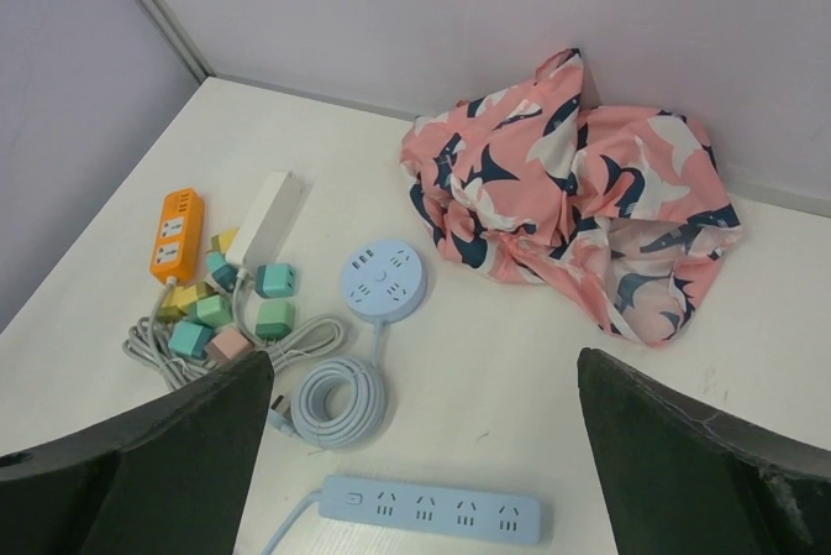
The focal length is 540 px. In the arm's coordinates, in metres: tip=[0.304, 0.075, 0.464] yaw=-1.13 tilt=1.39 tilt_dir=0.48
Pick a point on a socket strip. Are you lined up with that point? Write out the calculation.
Socket strip: pixel (453, 512)
Where the gripper would land, going straight down: (517, 520)
Offset right in the picture: about -0.062 m
Offset up in the picture: about 0.009 m
Picture right, in the arm's axes = (cos(yaw), sin(yaw)) = (cos(-1.13), sin(-1.13)) = (0.427, -0.904)
Picture up, in the arm's axes = (-sin(yaw), cos(yaw)) = (0.904, 0.427)
Move = offset right * picture right + offset up * picture up = -0.062 * (0.427, -0.904) + 0.009 * (0.904, 0.427) = (-0.018, 0.060) m
New position = tip + move = (0.304, 0.075) + (-0.018, 0.060) = (0.286, 0.135) m
Distance to move = sqrt((-0.018)^2 + 0.060^2) = 0.063 m
Lined up (within 0.02 m)? 0.063 >= 0.02, so no
